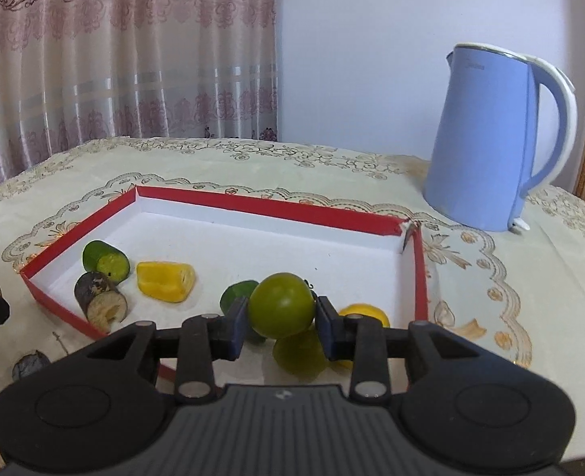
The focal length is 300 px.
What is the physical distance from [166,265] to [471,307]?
0.820ft

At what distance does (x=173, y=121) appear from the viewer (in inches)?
38.82

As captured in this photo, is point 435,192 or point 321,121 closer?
point 435,192

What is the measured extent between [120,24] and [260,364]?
3.651ft

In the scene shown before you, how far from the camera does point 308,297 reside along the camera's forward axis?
13.4 centimetres

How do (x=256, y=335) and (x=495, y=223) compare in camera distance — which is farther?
(x=495, y=223)

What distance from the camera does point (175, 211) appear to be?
0.326 m

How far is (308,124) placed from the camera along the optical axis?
4.104ft

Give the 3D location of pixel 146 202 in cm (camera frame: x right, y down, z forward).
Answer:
(-17.8, -4.3, 33.3)

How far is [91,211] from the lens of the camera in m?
0.345

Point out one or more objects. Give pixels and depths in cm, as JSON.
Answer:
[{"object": "green tomato", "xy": [282, 311], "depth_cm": 12.7}]

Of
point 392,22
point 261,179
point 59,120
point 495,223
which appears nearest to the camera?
point 495,223

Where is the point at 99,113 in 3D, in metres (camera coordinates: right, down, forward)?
(-0.651, -0.419, 0.797)

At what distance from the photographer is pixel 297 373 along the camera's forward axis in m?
0.159

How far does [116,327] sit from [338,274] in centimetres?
18.3

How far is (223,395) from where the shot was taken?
0.184 feet

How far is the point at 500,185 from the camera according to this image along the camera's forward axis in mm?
302

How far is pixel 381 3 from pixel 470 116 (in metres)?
0.891
